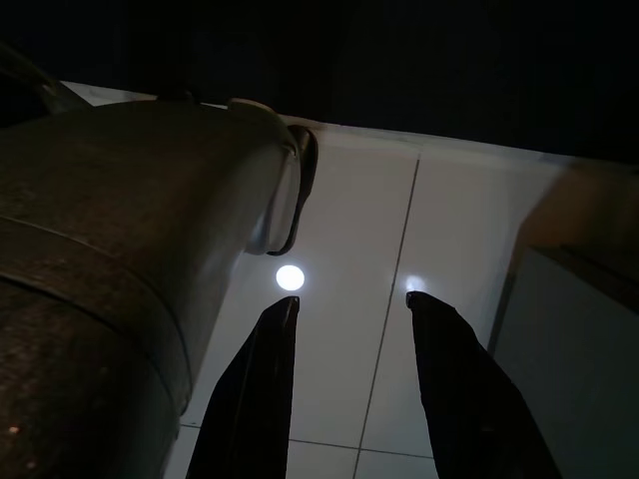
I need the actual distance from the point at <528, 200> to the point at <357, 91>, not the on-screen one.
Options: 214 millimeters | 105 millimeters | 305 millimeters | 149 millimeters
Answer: 305 millimeters
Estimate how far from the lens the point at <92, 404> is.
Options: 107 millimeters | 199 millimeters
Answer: 107 millimeters
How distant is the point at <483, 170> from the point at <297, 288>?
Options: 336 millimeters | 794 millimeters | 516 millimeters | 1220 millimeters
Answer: 336 millimeters
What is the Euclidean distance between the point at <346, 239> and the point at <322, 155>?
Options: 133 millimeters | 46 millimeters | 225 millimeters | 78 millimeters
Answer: 133 millimeters
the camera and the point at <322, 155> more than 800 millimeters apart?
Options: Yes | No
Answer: No
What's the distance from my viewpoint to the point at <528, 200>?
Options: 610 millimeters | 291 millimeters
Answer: 610 millimeters
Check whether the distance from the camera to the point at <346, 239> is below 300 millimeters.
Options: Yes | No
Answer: No
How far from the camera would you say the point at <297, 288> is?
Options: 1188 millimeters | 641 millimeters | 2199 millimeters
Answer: 641 millimeters
